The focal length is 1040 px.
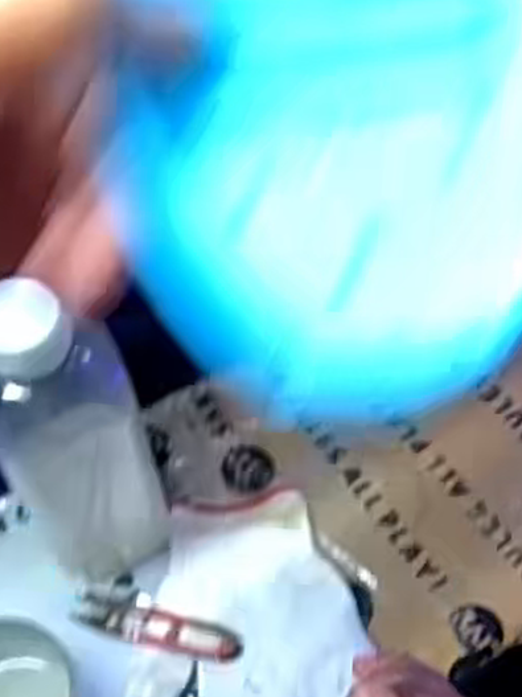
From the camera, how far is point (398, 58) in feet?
0.641

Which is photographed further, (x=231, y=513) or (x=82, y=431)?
(x=231, y=513)

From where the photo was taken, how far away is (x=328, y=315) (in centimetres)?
17.8

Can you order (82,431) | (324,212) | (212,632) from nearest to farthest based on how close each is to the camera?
(324,212) < (82,431) < (212,632)

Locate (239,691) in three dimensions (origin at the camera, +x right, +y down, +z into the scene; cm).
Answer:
(-1.2, 19.0, 56.2)

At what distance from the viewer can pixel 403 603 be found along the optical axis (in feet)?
1.972

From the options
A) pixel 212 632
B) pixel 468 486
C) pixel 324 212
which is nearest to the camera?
pixel 324 212

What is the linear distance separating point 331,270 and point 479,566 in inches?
18.34

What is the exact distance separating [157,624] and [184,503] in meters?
0.078

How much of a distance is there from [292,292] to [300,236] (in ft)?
0.037

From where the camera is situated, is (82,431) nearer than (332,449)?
Yes

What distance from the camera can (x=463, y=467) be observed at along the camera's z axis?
0.645 m

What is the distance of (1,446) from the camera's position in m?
0.480

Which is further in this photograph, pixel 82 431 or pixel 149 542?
pixel 149 542

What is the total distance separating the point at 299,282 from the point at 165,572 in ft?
1.514

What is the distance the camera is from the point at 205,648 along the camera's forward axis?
1.890 feet

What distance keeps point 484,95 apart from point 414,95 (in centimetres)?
1.3

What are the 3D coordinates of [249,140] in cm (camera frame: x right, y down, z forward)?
(-0.2, -3.7, 19.3)

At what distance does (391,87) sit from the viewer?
0.637 ft

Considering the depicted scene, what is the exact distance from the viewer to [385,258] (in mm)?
181

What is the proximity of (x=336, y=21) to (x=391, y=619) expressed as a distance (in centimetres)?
45.7

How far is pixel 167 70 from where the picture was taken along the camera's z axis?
0.632 feet

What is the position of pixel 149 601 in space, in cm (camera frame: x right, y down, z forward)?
(-6.6, 15.0, 61.0)
